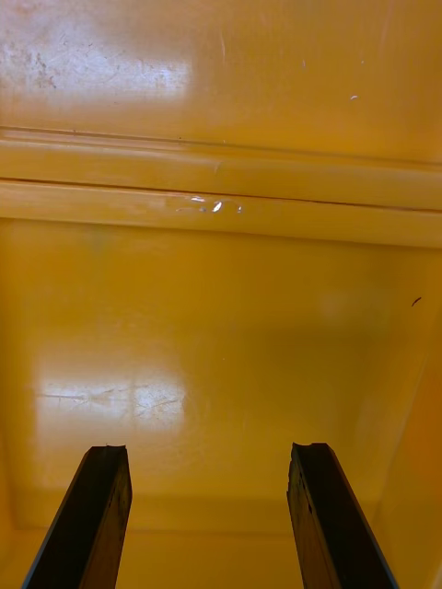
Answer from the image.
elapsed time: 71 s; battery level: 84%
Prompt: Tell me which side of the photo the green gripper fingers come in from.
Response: The bottom, but they're black, not green.

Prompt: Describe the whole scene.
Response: The view looks down into what seems to be a glossy yellow-orange bin with scuffs and light reflections on its surface. A raised rim or divider runs across the upper part, with another yellow-orange surface beyond it. Two dark gripper fingers reach in from the bottom, and no objects are being held.

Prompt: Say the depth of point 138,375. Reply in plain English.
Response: 9.8 inches or so.

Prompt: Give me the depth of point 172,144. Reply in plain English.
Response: 7.8 inches from the camera.

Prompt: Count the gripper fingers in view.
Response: Two

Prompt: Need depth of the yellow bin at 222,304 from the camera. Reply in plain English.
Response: The camera is 9.1 inches from the yellow bin at 222,304.

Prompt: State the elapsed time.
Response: The elapsed time is 71 s.

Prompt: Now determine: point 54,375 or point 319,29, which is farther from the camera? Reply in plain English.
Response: Point 54,375 is further away.

